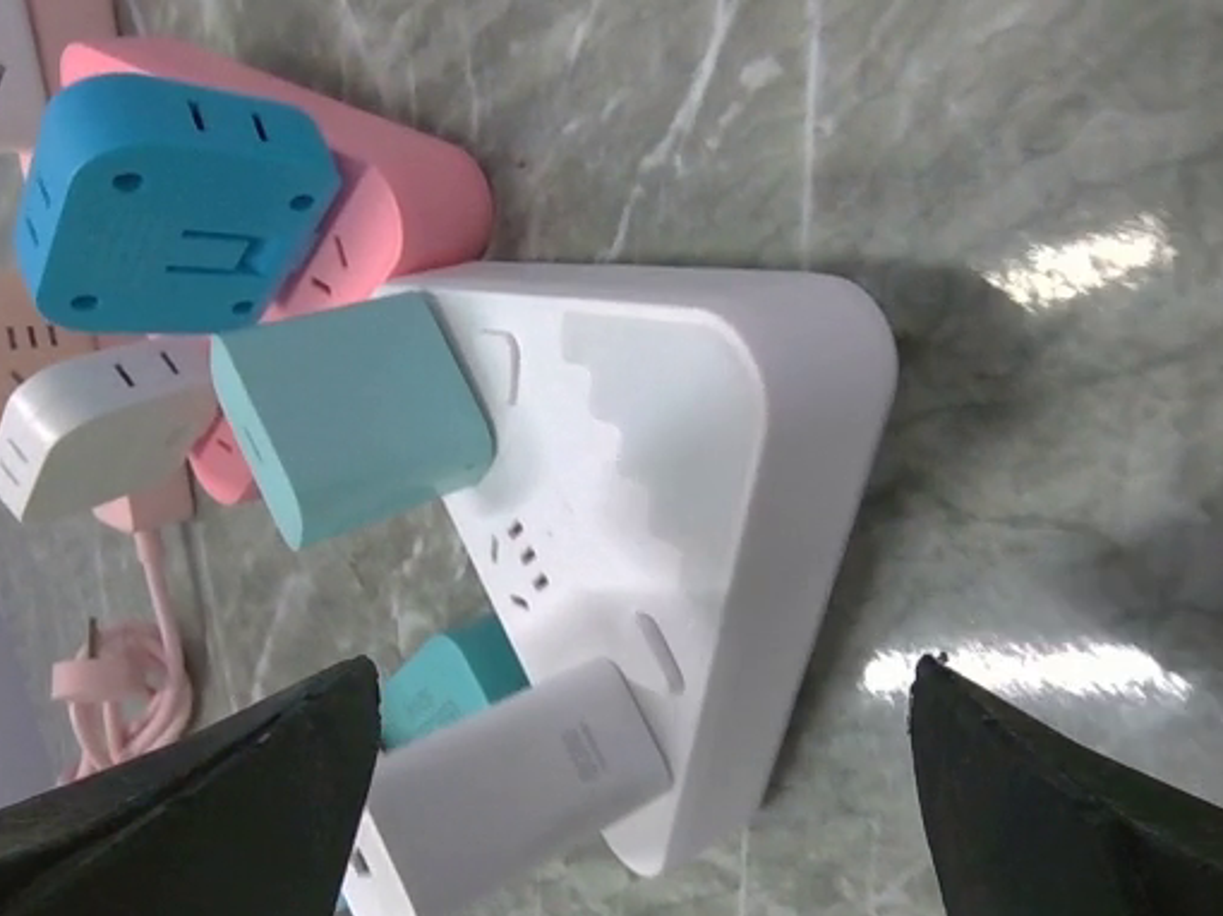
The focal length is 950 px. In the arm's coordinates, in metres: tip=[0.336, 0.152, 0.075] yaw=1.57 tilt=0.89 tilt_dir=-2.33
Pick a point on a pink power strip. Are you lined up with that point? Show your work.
Pink power strip: at (411, 209)
Where the gripper would land, going straight down: (737, 642)
Gap right in the picture ≈ -0.100 m
Gap up in the picture ≈ 0.077 m
Picture right, in the arm's axes = (cos(yaw), sin(yaw)) = (cos(1.57), sin(1.57)) = (0.001, 1.000)
Picture up, in the arm's axes = (-sin(yaw), cos(yaw)) = (-1.000, 0.001)
Move = gap right * picture right + gap up * picture up = -0.100 * (0.001, 1.000) + 0.077 * (-1.000, 0.001) = (-0.077, -0.100) m
Target = tip + move = (0.336, 0.152) + (-0.077, -0.100) = (0.259, 0.052) m
Length of the move = sqrt((-0.077)^2 + (-0.100)^2) = 0.126 m
Lined up (within 0.02 m)? 0.126 >= 0.02, so no
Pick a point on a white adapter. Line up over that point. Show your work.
White adapter: at (97, 430)
Where the gripper would land, going straight down: (737, 642)
Gap right in the picture ≈ -0.181 m
Gap up in the picture ≈ 0.024 m
Picture right, in the arm's axes = (cos(yaw), sin(yaw)) = (cos(1.57), sin(1.57)) = (0.001, 1.000)
Picture up, in the arm's axes = (-sin(yaw), cos(yaw)) = (-1.000, 0.001)
Move = gap right * picture right + gap up * picture up = -0.181 * (0.001, 1.000) + 0.024 * (-1.000, 0.001) = (-0.024, -0.181) m
Target = tip + move = (0.336, 0.152) + (-0.024, -0.181) = (0.312, -0.029) m
Length of the move = sqrt((-0.024)^2 + (-0.181)^2) = 0.183 m
Already lined up (within 0.02 m)? 0.183 >= 0.02, so no
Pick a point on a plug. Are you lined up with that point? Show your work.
Plug: at (178, 197)
Where the gripper would land, going straight down: (737, 642)
Gap right in the picture ≈ -0.117 m
Gap up in the picture ≈ 0.078 m
Picture right, in the arm's axes = (cos(yaw), sin(yaw)) = (cos(1.57), sin(1.57)) = (0.001, 1.000)
Picture up, in the arm's axes = (-sin(yaw), cos(yaw)) = (-1.000, 0.001)
Move = gap right * picture right + gap up * picture up = -0.117 * (0.001, 1.000) + 0.078 * (-1.000, 0.001) = (-0.078, -0.117) m
Target = tip + move = (0.336, 0.152) + (-0.078, -0.117) = (0.258, 0.035) m
Length of the move = sqrt((-0.078)^2 + (-0.117)^2) = 0.141 m
Lined up (within 0.02 m)? 0.141 >= 0.02, so no
